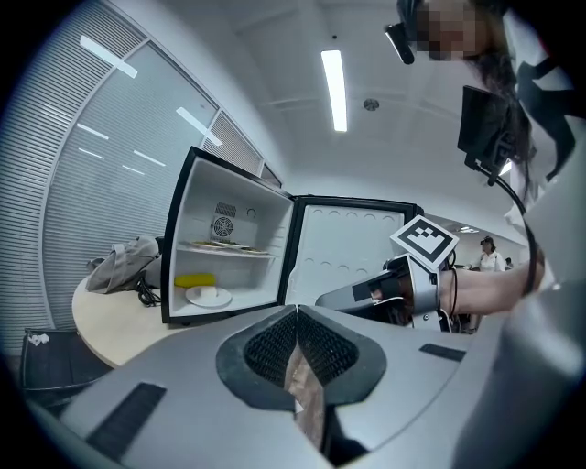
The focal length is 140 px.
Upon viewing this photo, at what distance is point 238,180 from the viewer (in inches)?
15.49

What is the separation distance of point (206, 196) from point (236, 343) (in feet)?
1.87

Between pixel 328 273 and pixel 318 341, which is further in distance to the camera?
pixel 328 273

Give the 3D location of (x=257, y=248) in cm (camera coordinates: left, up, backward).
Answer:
(17.6, -6.5, -64.1)

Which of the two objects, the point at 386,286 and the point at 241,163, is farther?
the point at 241,163

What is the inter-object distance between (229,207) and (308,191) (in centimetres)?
267.8

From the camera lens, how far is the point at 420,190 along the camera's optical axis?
7.076 feet

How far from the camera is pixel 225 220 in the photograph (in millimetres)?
546

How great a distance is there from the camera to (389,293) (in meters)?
0.12

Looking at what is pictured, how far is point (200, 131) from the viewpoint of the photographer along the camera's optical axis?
1.08 meters

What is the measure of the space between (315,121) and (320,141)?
63.7 centimetres

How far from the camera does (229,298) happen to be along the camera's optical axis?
0.43m

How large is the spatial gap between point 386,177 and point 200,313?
3.32 metres

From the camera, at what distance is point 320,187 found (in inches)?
115.46

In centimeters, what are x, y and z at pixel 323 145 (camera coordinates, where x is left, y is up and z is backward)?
(-69.7, 218.2, -297.1)

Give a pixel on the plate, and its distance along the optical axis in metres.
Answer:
(209,295), 0.399 metres

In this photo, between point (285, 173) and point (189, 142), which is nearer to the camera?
point (189, 142)

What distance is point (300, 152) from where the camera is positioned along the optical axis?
10.404 feet
